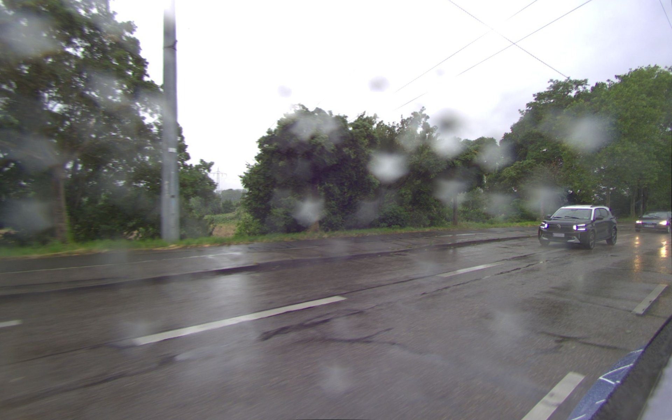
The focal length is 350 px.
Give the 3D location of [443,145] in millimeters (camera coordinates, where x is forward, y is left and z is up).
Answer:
(17971, -5797, 3015)

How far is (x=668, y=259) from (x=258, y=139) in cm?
1335

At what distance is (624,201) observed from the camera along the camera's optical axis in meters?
50.0

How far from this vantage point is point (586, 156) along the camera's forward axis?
31.7 m

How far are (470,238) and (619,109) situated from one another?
26.4 metres

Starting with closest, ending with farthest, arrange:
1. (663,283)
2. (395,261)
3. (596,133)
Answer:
(663,283) < (395,261) < (596,133)

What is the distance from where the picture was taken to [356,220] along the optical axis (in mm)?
23791

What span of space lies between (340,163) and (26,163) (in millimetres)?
11007

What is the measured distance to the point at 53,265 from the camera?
290 inches

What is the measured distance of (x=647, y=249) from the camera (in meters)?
12.6

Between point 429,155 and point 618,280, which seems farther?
point 429,155

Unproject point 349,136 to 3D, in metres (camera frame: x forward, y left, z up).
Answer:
(13.16, -0.69, 2.53)

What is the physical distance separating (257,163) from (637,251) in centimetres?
1415

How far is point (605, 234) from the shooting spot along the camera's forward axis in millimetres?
13306

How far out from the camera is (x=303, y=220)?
18.8m

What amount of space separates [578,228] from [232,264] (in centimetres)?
1257

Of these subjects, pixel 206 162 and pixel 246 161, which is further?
pixel 246 161

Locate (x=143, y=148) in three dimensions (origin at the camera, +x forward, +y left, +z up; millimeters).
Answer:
(12914, 6985, 2067)

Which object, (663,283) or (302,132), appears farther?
(302,132)

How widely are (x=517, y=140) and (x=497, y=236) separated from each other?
4086 centimetres

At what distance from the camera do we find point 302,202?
65.8 ft

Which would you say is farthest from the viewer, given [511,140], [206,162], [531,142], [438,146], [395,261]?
[511,140]

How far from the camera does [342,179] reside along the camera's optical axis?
14645 millimetres
